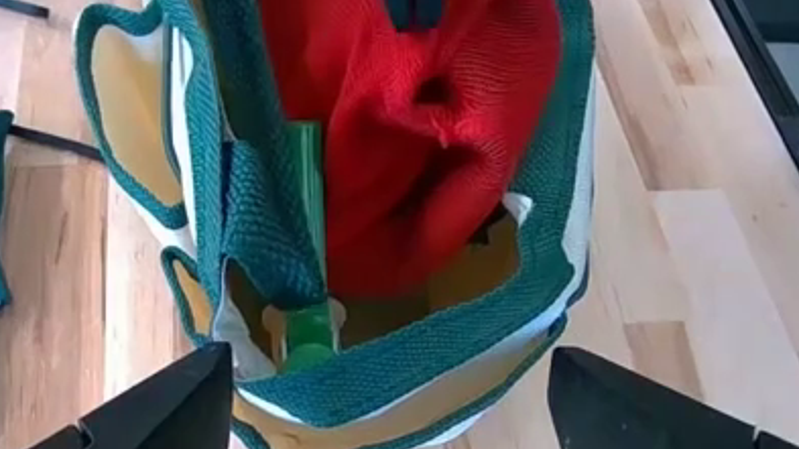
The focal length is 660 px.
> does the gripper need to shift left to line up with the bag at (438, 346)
No.
